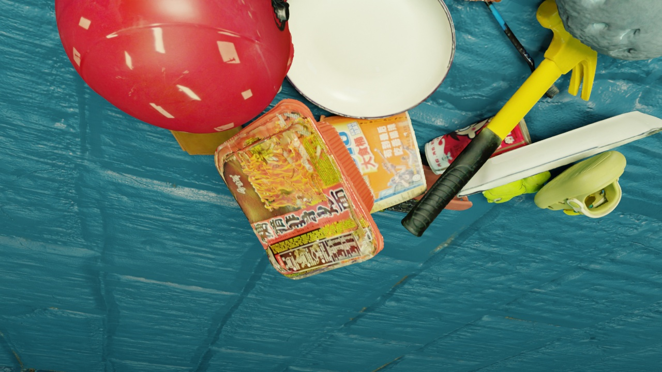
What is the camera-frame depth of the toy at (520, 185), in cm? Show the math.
Opposite edges: (484, 197), (550, 176)
Physical size across the line of sight ≈ 11.0 cm
Size in the image = √((550 - 484)² + (197 - 176)²) = 69 px
Focal length ≈ 470 px
Distance from the camera = focal length · physical size / size in the image = 470 · 11.0 / 69 = 74.9 cm
